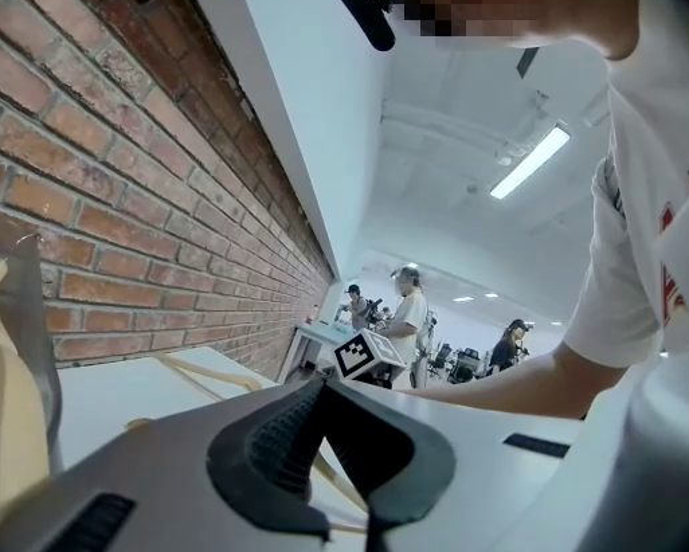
<question>Give the depth of the point at column 353, row 226 relative to the camera.</question>
<answer>2208 mm</answer>
<question>The point at column 335, row 134 or the point at column 215, row 161: which one is nearer the camera?</question>
<answer>the point at column 215, row 161</answer>
<question>Is the point at column 355, row 192 nearer the camera than the point at column 288, row 391, or is it the reverse?</question>
<answer>the point at column 288, row 391</answer>
<question>distance the point at column 328, row 328 and the point at column 161, row 153</question>
<answer>2274 mm</answer>
<question>How far is the point at column 328, row 328 from me, looking through this camera?</question>
<answer>2359 mm</answer>
<question>Estimate how far from the lens the point at column 161, row 153 is.</question>
<answer>263 mm</answer>
